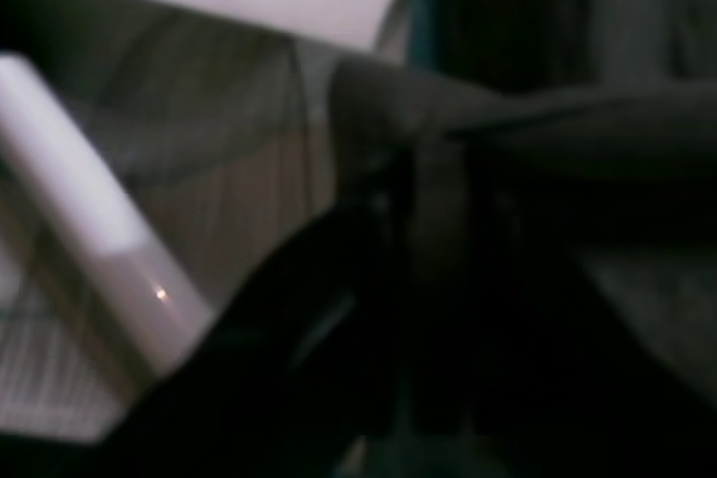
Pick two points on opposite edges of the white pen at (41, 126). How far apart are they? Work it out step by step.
True size: about 1.7 cm
Endpoints: (1, 156), (65, 110)
Apparent size = sqrt((65 - 1)^2 + (156 - 110)^2) = 79 px
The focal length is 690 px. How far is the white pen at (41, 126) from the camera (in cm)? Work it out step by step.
Distance from the camera = focal length * true size / apparent size = 690 * 1.7 / 79 = 14.8 cm
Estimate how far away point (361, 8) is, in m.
0.134
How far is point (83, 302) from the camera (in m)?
0.158
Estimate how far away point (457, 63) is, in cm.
15.7
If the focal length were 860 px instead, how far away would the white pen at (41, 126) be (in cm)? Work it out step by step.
Distance from the camera = focal length * true size / apparent size = 860 * 1.7 / 79 = 18.5 cm
